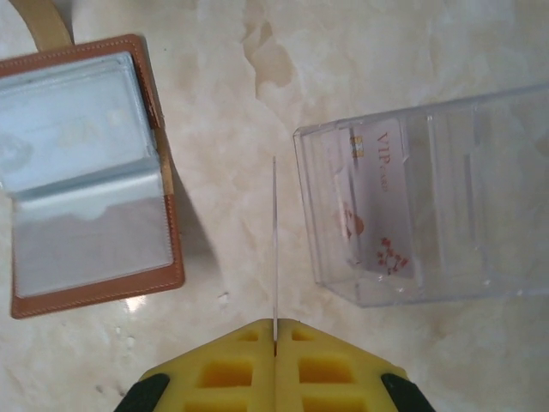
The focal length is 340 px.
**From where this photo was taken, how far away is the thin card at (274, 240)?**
approx. 0.226 m

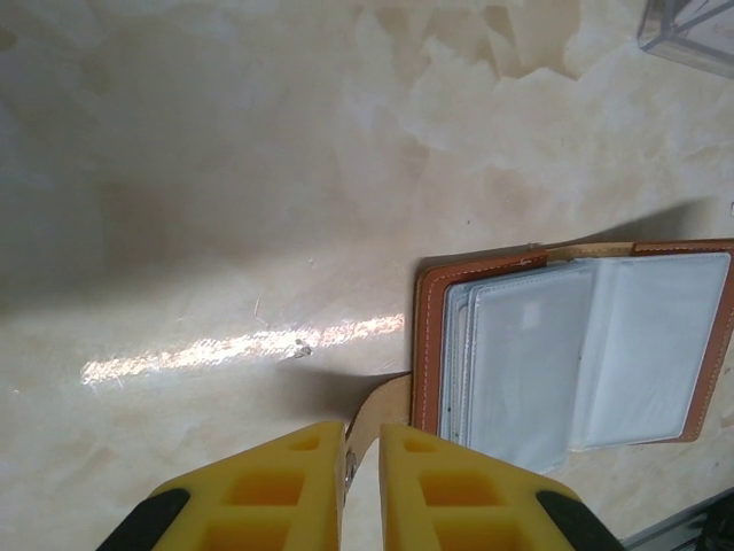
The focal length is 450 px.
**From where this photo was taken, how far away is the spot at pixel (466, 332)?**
approx. 0.163 m

